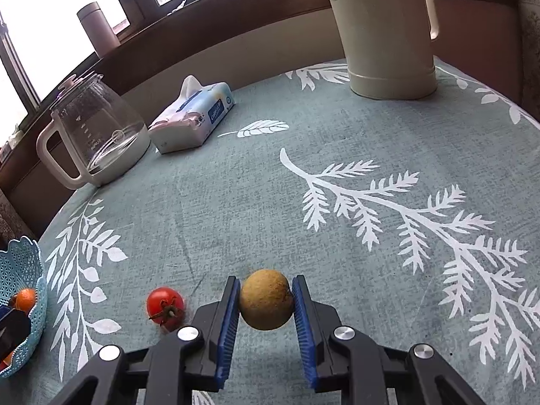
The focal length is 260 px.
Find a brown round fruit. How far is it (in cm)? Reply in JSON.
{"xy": [267, 305], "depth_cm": 10.6}
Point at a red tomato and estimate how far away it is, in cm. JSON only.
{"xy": [165, 301], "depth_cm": 15.7}
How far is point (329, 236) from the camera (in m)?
0.171
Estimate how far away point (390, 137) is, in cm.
22.0
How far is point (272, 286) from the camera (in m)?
0.110
